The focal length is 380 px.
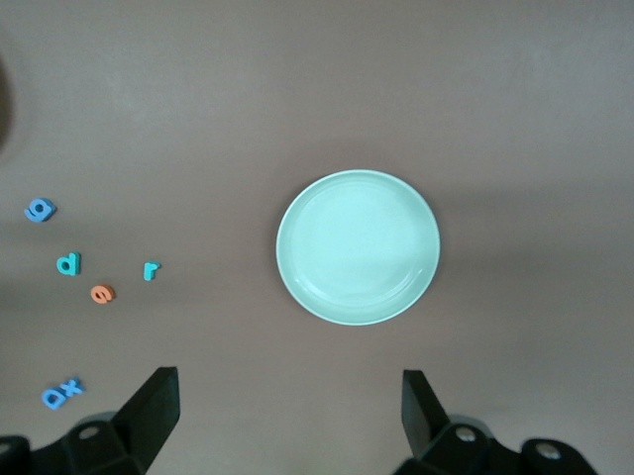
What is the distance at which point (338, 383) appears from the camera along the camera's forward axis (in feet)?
1.780

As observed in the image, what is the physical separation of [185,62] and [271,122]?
4.62 inches

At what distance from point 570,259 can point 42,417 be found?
0.780 m

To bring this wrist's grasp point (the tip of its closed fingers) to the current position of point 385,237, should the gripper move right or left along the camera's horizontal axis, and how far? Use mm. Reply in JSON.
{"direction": "right", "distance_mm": 93}

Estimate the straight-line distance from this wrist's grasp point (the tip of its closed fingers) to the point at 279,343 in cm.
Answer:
37.8

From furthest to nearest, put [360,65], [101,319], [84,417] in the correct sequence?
[84,417] → [101,319] → [360,65]

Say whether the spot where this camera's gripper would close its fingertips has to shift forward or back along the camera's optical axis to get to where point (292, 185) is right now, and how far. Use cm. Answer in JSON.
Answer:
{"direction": "forward", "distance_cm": 30.7}

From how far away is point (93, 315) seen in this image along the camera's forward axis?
52.4cm

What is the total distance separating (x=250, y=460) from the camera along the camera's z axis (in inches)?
22.96

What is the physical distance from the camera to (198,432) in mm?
573

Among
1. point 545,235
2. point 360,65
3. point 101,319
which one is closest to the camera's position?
point 360,65

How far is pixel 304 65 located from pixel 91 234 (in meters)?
0.342

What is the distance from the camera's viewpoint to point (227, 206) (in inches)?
18.89

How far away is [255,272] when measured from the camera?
503 millimetres

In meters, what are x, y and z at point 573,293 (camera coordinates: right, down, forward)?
(0.332, 0.071, 0.497)

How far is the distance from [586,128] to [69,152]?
0.620m

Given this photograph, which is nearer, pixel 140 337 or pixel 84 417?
pixel 140 337

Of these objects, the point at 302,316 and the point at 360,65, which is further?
the point at 302,316

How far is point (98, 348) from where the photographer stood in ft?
1.765

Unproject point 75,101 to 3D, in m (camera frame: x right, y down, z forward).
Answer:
(-0.288, -0.163, 0.449)

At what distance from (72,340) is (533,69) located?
2.253 feet

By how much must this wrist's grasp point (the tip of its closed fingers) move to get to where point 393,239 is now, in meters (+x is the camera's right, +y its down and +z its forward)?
(0.103, -0.059, 0.315)

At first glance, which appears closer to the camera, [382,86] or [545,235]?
[382,86]

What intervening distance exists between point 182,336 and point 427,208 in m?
0.369

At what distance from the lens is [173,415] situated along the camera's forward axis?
14.6 centimetres

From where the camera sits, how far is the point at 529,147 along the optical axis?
0.452 m

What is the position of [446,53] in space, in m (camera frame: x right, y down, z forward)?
(0.142, -0.208, 0.427)
